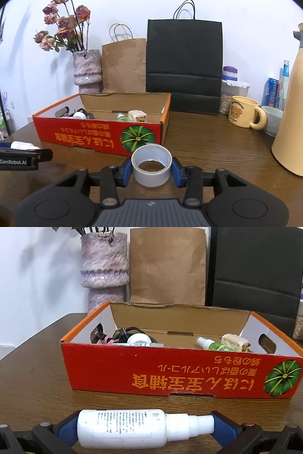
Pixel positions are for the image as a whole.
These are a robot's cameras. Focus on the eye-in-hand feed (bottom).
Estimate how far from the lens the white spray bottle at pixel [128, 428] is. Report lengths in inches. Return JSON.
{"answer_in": 4.6}
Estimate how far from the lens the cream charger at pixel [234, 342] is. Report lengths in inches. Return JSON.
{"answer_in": 12.4}
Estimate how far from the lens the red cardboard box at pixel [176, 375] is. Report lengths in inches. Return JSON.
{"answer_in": 9.0}
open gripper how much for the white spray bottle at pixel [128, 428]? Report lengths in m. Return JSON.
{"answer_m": 0.026}
